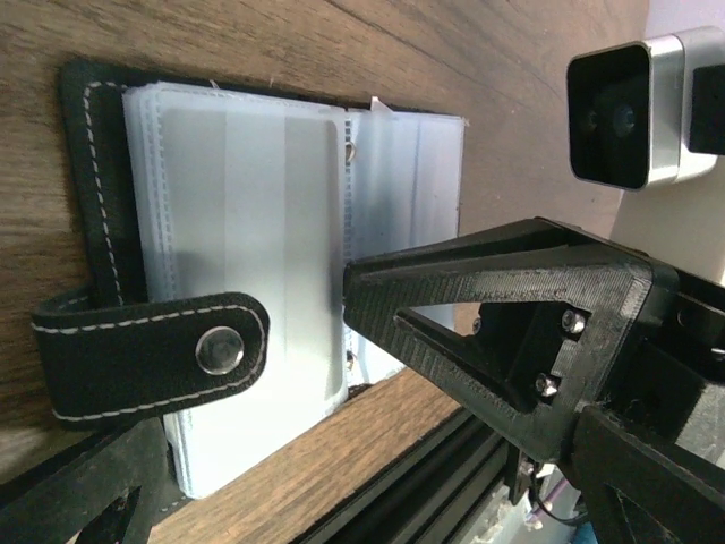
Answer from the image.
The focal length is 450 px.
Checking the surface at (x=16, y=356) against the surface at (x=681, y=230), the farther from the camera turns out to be the surface at (x=681, y=230).
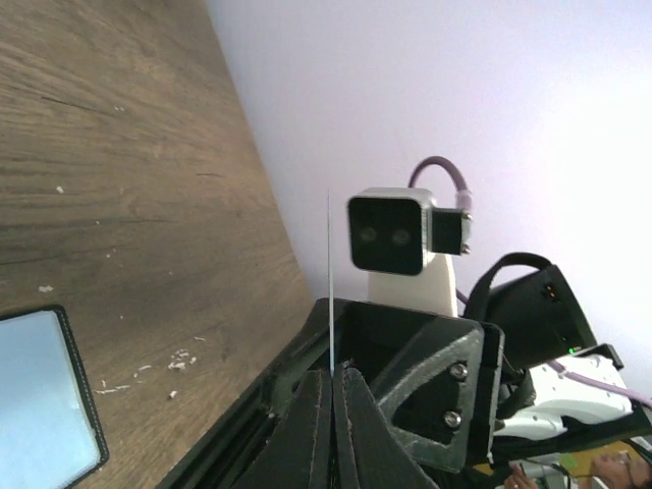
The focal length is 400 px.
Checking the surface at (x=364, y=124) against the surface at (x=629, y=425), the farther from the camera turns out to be the surface at (x=364, y=124).
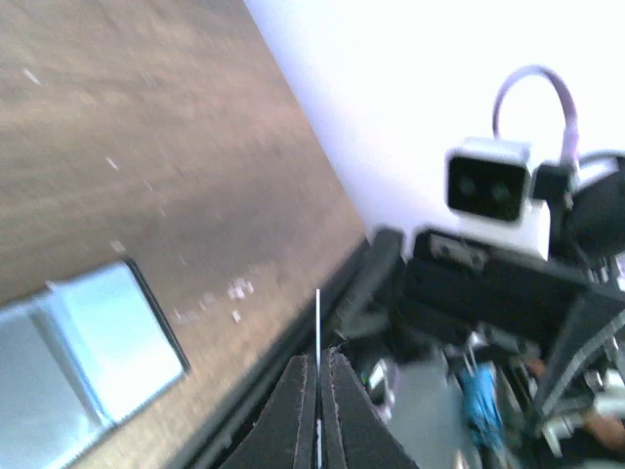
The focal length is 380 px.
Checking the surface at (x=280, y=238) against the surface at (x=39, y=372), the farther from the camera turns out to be the surface at (x=280, y=238).
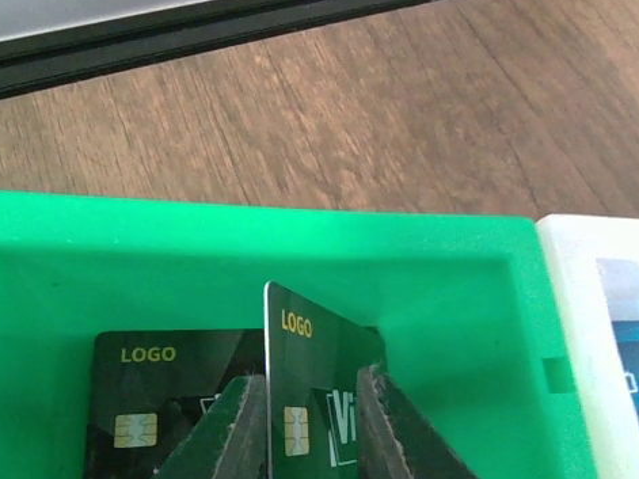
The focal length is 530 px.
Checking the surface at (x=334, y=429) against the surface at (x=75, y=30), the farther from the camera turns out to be the surface at (x=75, y=30).
